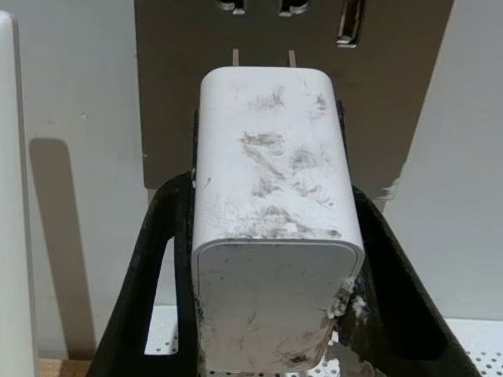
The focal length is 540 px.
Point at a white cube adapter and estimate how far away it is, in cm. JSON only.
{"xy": [278, 248], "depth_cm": 9.1}
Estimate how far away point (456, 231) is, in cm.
20.3
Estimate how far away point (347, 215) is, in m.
0.09
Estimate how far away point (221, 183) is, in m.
0.10
